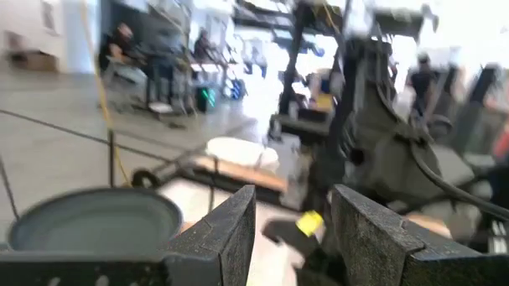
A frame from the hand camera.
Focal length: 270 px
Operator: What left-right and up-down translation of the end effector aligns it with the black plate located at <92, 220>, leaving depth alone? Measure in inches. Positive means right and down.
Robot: [-11.1, 7.1]
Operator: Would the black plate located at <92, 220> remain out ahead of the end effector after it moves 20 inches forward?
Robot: Nope.
